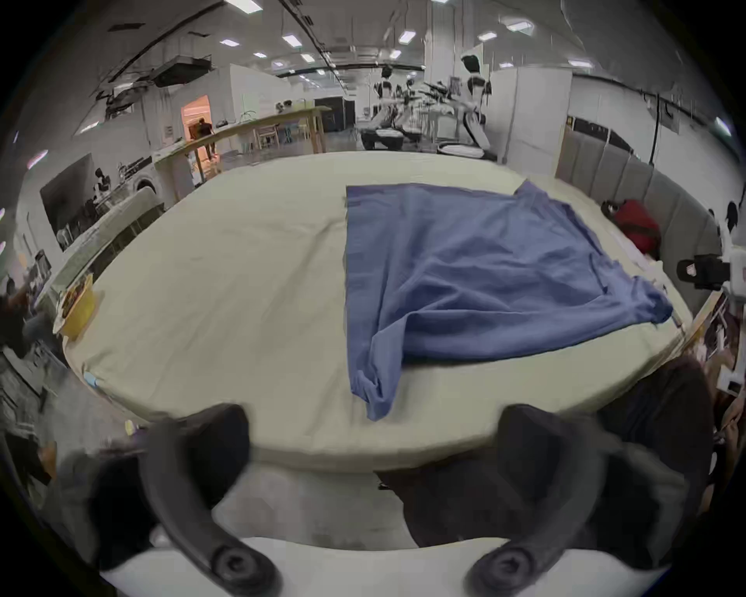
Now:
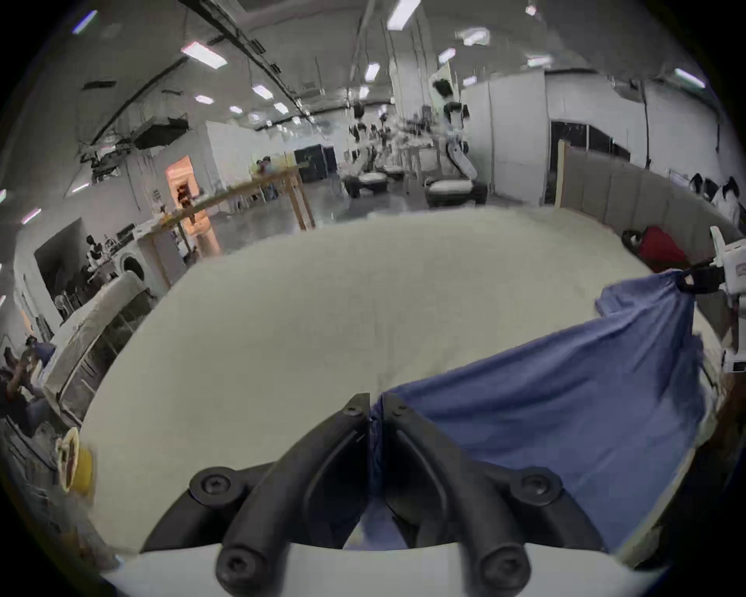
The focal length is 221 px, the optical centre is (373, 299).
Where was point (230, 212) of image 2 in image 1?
[242, 151]
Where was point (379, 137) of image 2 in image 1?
[402, 97]
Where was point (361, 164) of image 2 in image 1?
[380, 120]
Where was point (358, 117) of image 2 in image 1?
[385, 76]
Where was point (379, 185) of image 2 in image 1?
[394, 141]
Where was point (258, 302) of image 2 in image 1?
[289, 182]
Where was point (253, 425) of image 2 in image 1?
[283, 226]
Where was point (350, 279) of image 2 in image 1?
[366, 173]
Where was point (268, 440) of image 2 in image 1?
[294, 231]
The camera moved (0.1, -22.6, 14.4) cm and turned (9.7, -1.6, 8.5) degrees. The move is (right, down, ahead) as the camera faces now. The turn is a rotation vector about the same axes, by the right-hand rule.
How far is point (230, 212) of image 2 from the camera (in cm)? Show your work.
Match in image 1: (242, 151)
Lens distortion: too large to triangulate
Estimated depth ≈ 539.5 cm
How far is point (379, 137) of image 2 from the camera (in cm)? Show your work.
Match in image 1: (402, 97)
Lens distortion: too large to triangulate
Estimated depth ≈ 298.3 cm
